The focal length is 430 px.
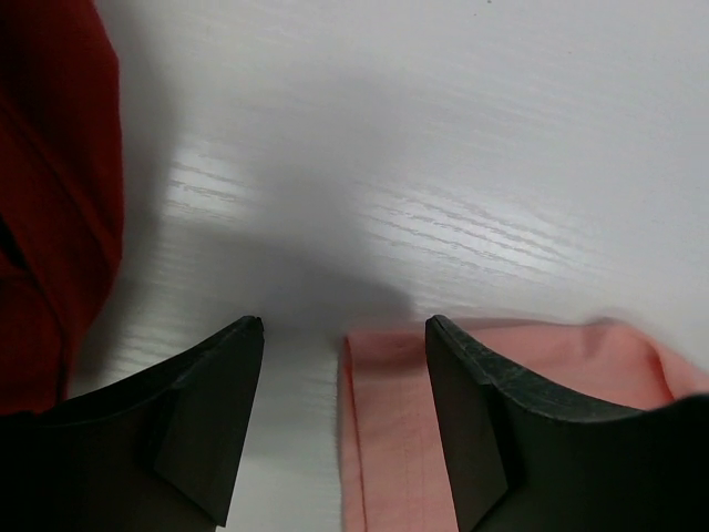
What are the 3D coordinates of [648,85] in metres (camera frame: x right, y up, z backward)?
(0.104, 0.067, -0.154)

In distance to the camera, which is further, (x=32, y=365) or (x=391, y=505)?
(x=391, y=505)

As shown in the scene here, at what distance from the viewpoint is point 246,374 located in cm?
12.7

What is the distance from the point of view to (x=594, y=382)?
175 millimetres

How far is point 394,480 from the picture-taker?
17.1 centimetres

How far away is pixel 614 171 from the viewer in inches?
6.24

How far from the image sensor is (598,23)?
0.146 meters

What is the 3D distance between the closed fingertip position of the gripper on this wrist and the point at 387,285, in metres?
0.020

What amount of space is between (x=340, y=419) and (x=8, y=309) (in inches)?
4.26

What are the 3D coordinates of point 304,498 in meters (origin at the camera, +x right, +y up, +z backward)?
(-0.021, -0.088, -0.167)

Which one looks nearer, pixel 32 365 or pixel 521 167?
pixel 32 365

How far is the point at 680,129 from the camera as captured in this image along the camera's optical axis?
160 mm

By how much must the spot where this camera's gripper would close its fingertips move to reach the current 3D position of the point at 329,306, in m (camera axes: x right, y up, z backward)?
(-0.004, 0.004, -0.002)

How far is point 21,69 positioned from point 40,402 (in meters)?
0.076

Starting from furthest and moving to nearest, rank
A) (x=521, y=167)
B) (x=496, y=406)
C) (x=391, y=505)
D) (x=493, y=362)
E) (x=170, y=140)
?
(x=391, y=505), (x=521, y=167), (x=170, y=140), (x=493, y=362), (x=496, y=406)

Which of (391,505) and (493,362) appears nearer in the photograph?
(493,362)

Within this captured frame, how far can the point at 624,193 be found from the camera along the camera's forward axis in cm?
16.1

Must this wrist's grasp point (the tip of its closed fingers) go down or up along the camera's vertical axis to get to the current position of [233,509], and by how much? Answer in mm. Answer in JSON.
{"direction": "down", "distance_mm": 74}

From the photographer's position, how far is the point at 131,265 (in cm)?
13.8

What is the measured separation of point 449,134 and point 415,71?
23mm

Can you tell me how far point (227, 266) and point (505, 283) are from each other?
0.100 meters

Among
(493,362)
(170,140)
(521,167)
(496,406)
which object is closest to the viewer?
(496,406)

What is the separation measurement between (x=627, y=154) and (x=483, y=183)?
0.188ft

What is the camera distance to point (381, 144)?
0.143m

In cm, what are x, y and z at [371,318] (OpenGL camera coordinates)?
(0.5, -1.7, -15.5)

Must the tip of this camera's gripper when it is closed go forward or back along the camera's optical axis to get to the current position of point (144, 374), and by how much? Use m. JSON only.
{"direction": "back", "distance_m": 0.059}

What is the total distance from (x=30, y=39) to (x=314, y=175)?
77 millimetres
